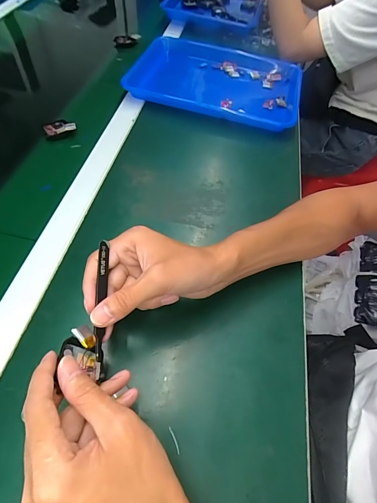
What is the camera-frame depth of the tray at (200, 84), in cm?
63.9
